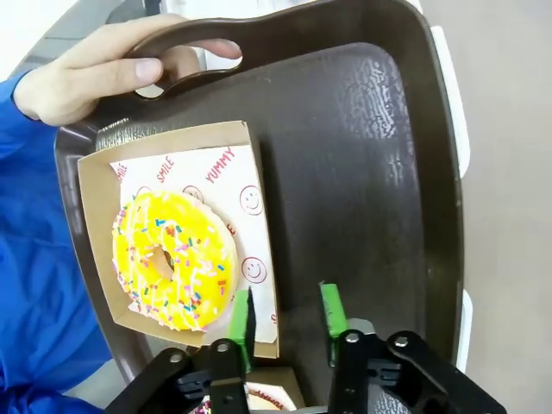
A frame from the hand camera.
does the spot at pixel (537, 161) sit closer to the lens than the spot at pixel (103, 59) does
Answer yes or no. No
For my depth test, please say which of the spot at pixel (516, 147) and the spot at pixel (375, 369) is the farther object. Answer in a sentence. Of the spot at pixel (516, 147) and the spot at pixel (375, 369), the more distant from the viewpoint is the spot at pixel (516, 147).
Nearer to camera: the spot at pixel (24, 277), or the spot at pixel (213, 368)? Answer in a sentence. Between the spot at pixel (24, 277) and the spot at pixel (213, 368), the one closer to the camera is the spot at pixel (213, 368).
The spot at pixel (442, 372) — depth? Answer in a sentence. The camera is separated from the spot at pixel (442, 372) by 8.0 cm.
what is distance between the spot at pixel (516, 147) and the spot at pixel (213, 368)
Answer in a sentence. The direct distance between the spot at pixel (516, 147) and the spot at pixel (213, 368) works out to 37.6 cm.
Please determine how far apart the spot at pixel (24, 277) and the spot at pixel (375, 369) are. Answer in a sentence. As the crow flies, the spot at pixel (24, 277) to the spot at pixel (375, 369) is 41.2 cm.
